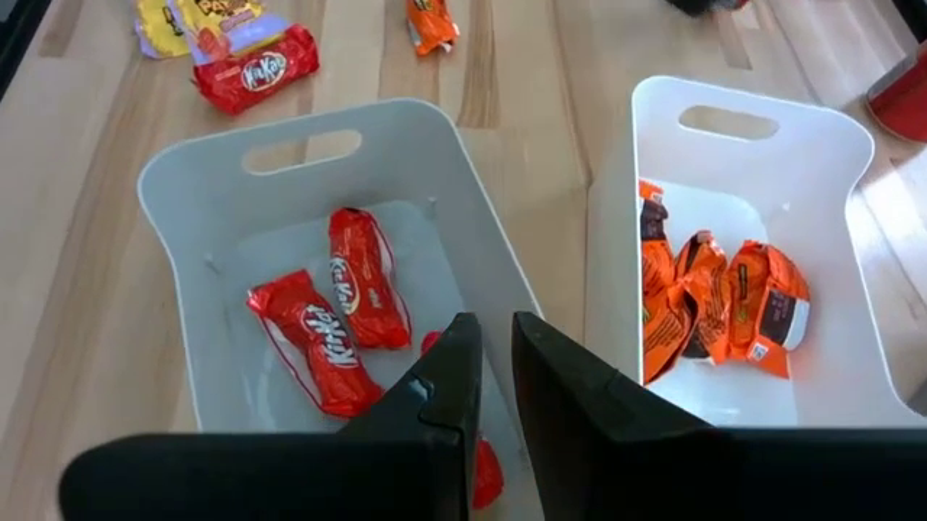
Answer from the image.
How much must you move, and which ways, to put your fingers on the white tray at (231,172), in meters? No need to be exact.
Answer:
Left by 0.12 meters, up by 0.02 meters and forward by 0.13 meters
